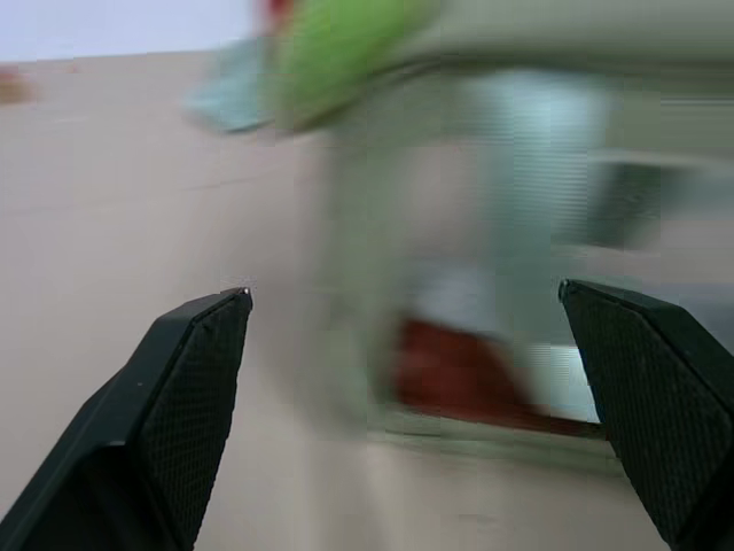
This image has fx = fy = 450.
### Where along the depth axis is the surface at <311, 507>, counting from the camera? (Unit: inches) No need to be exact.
About 6 in.

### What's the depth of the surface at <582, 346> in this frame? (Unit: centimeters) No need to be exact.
Roughly 9 cm from the viewpoint.

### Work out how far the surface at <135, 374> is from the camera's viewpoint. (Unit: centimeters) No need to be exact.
Roughly 6 cm from the viewpoint.

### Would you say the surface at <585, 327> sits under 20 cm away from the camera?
yes

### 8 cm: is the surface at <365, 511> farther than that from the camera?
yes

